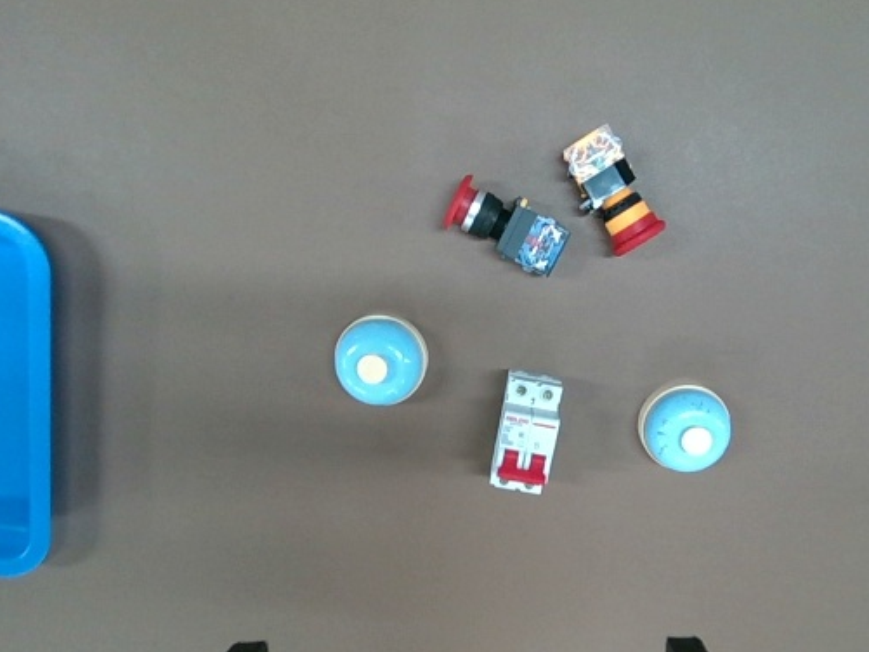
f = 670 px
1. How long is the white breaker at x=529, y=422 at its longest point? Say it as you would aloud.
Three inches.
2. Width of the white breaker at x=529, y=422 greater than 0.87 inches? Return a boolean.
True
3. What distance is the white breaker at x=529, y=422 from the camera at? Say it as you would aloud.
Seventeen inches.
